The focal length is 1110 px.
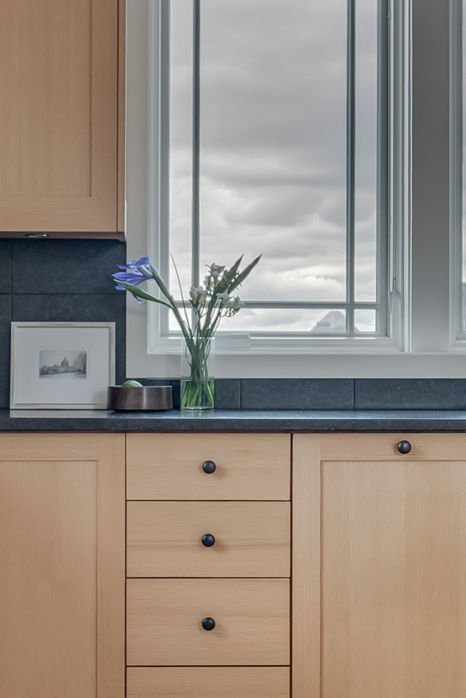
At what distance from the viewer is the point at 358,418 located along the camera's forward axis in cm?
262

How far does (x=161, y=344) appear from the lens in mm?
3157

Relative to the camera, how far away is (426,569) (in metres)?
2.61

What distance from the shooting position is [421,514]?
261cm

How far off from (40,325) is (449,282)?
119 centimetres

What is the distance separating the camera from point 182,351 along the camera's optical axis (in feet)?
10.3

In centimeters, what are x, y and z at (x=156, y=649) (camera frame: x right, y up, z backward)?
(-18, -70, -254)

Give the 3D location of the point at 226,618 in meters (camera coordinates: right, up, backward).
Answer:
(-0.01, -0.63, -2.56)

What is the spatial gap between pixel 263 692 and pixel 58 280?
1258 mm

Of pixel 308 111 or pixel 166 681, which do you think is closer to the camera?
pixel 166 681

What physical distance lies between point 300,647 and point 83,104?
1424mm

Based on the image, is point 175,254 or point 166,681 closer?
point 166,681

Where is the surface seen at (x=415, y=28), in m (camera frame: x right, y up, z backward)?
(0.52, 0.92, -3.30)

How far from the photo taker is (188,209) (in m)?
3.27

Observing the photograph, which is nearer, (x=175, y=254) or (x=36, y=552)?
(x=36, y=552)

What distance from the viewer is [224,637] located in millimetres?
2553

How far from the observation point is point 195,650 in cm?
255

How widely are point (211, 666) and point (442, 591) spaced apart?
1.87ft

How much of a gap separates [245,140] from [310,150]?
193 mm

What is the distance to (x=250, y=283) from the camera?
3.28 metres

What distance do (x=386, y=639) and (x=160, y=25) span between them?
6.03ft
